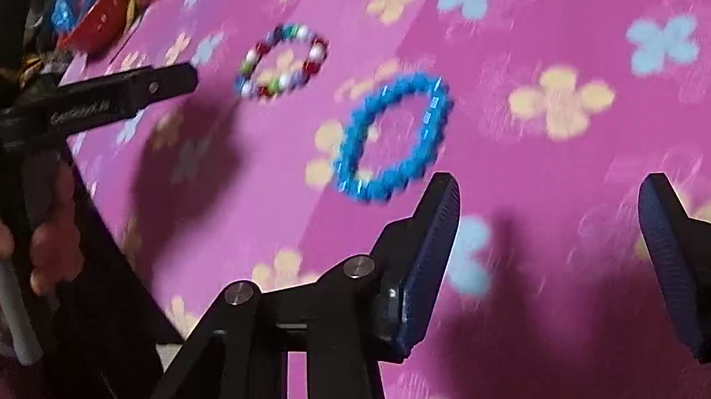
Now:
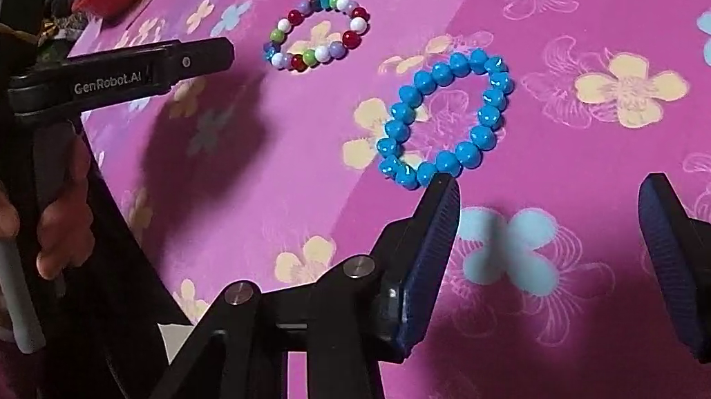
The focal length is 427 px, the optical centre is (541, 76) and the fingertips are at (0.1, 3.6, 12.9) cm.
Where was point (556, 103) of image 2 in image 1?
[490, 118]
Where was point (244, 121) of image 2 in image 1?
[220, 149]
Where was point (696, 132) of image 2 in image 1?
[622, 138]
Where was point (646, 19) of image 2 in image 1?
[578, 33]
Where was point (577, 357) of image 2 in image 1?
[515, 355]
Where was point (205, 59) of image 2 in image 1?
[170, 84]
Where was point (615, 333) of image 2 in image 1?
[549, 332]
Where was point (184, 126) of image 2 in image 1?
[168, 156]
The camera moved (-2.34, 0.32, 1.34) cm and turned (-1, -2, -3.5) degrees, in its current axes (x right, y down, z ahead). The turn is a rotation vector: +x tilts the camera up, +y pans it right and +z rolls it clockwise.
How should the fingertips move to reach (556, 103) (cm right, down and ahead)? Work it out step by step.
Match in image 1: (490, 118)
Lens distortion: small
Corrected for the turn = (490, 118) rotated by (1, 2, 3.5) degrees = (503, 108)
Parallax in x = 503 - 556 = -53 px
Pixels from centre = 503 - 541 = -38 px
Depth = (focal length × move right - pixels from centre × move ahead) / parallax = (427 × (-2.34) - (-38) × 1.34) / (-53) = (-999.18 - (-50.92)) / (-53) = -948.26 / (-53) = 17.9 cm
Right of the camera = (x - centre x) × depth / focal length = (556 - 541) × 17.9 / 427 = 0.6 cm
Down from the camera = (y - centre y) × depth / focal length = (103 - 76) × 17.9 / 427 = 1.1 cm
From the fingertips = (right, down, depth) - fingertips = (0.6, 1.1, 17.9) - (0.1, 3.6, 12.9) = (0.5, -2.5, 5.0) cm
If I closed now, would that point be between the fingertips? no
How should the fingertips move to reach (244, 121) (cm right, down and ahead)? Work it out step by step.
Match in image 1: (220, 149)
Lens distortion: too large to triangulate
Estimated depth ≈ 20.3 cm
Right of the camera ≈ -17.3 cm
Down from the camera ≈ 2.6 cm
From the fingertips = (right, down, depth) - fingertips = (-17.3, 2.6, 20.3) - (0.1, 3.6, 12.9) = (-17.4, -1.0, 7.4) cm
If I closed now, would that point be between the fingertips? no
